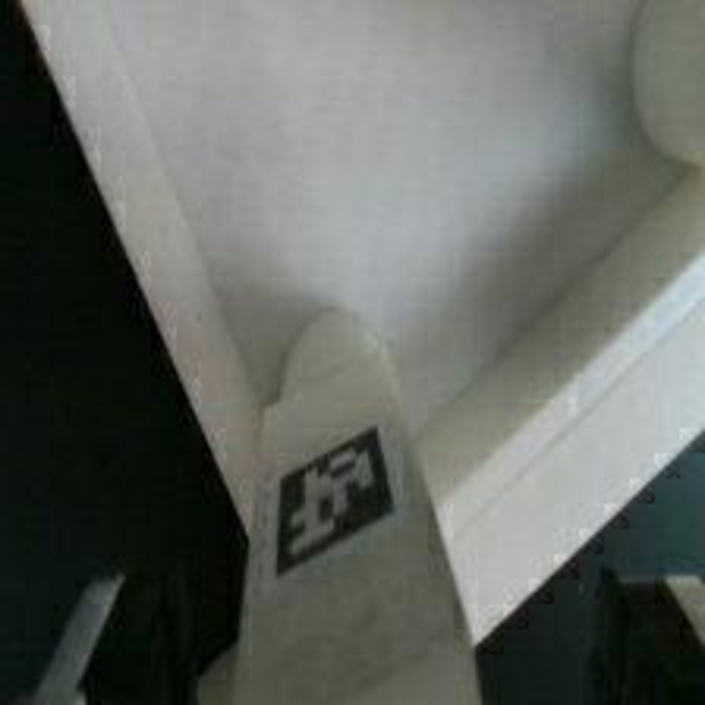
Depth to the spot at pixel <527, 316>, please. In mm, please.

149 millimetres

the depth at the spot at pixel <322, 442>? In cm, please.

10.2 centimetres

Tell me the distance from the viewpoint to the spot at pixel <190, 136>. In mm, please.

130 millimetres

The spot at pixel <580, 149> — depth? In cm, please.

14.2 centimetres

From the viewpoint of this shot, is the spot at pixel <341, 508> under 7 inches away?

Yes

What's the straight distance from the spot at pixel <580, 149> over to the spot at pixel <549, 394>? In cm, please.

4.3 centimetres

